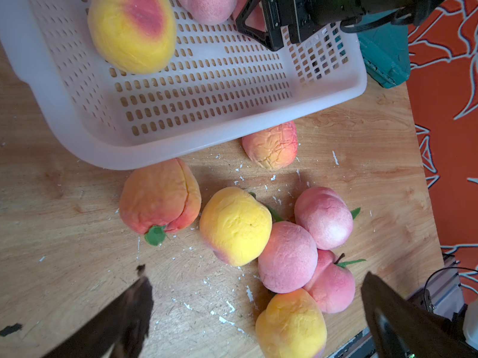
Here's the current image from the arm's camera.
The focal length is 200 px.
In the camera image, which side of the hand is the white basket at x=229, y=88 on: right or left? Left.
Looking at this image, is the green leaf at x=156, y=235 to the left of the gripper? Yes.
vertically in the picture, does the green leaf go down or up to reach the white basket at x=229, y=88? Up.
